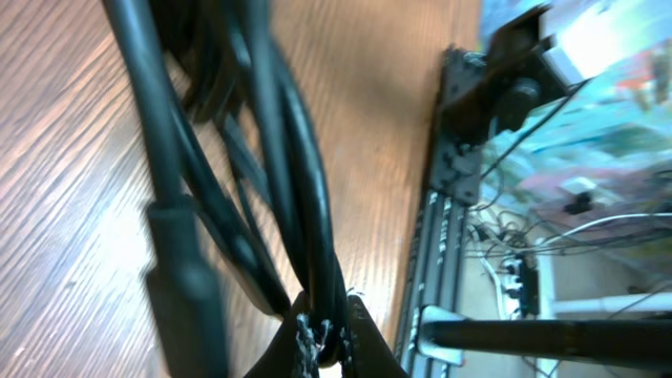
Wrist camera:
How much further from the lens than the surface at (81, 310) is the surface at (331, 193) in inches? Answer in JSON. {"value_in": 4.4}
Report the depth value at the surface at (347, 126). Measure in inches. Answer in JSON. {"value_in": 15.9}
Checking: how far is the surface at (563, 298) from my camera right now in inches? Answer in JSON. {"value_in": 64.4}
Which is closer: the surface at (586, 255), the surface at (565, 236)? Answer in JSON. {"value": "surface at (565, 236)"}
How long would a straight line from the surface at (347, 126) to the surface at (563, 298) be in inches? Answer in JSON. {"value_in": 68.8}
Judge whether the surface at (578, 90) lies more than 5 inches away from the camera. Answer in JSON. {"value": true}
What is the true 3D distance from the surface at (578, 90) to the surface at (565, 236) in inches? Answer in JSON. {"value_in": 59.0}
